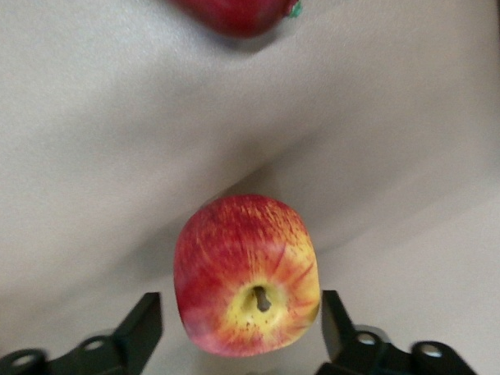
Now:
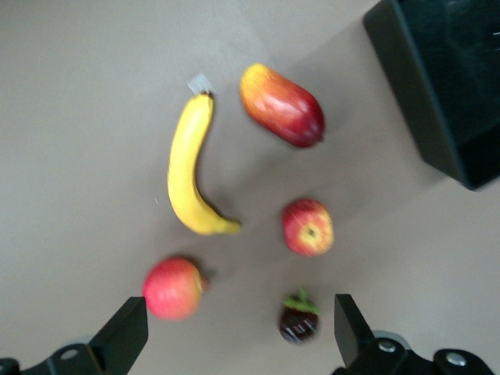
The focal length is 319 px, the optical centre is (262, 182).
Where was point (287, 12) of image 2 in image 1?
out of view
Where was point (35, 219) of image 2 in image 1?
out of view
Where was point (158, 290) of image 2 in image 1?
out of view
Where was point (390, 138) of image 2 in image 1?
[461, 48]
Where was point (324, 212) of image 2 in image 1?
[297, 237]
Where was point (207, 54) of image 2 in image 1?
out of view
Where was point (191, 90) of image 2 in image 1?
out of view
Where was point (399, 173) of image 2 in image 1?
[467, 138]
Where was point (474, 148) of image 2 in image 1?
out of view
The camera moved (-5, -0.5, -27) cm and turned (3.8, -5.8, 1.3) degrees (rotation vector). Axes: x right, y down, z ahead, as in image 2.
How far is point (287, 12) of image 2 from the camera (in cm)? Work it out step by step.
In image 1: out of view, so can't triangulate
Estimated depth ≈ 38.1 cm
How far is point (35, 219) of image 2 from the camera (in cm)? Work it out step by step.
In image 1: out of view, so can't triangulate
Estimated depth ≈ 42.1 cm
